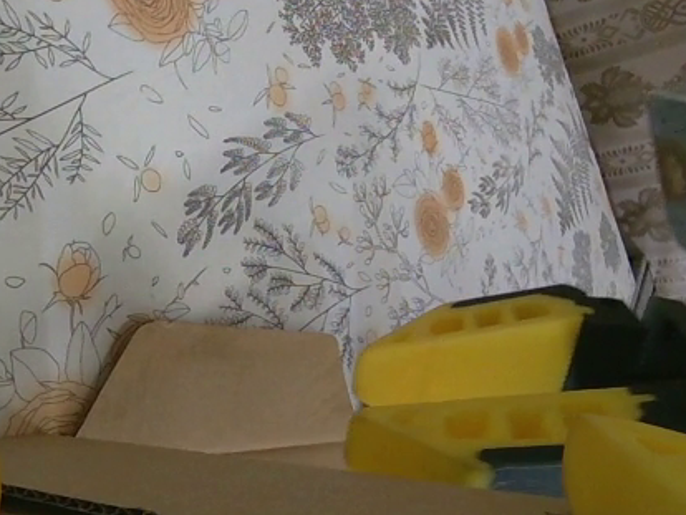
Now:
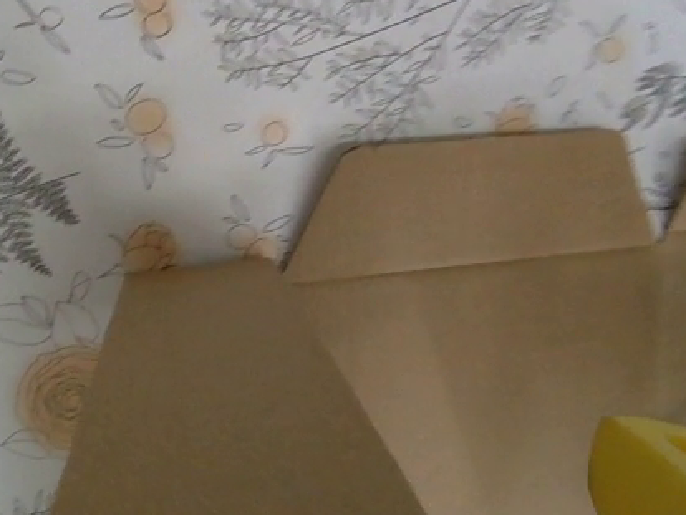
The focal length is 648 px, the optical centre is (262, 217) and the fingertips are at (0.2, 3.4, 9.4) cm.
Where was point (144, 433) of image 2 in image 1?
out of view
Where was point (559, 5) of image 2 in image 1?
[90, 143]
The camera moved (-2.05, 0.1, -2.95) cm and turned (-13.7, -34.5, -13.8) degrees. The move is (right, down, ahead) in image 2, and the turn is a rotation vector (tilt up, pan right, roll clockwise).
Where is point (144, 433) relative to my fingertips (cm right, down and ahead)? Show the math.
Same point in image 1: out of view, so can't triangulate
Depth by eye ≈ 10.8 cm
Right of the camera = (x − centre x) × depth / focal length = (144 − 262) × 10.8 / 648 = -2.0 cm
Down from the camera = (y − centre y) × depth / focal length = (433 − 217) × 10.8 / 648 = 3.6 cm
Offset = (right, down, depth) − fingertips = (-2.0, 3.6, 10.8) − (0.2, 3.4, 9.4) = (-2.2, 0.2, 1.4) cm
Between the fingers? maybe
